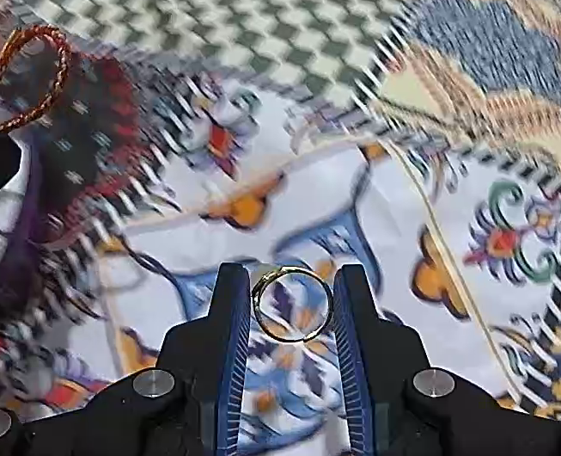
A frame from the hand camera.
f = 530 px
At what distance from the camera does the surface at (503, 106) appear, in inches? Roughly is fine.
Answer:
About 10 inches
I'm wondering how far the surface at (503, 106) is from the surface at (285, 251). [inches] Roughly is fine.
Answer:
About 6 inches
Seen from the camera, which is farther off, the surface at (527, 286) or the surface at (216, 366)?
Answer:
The surface at (527, 286)
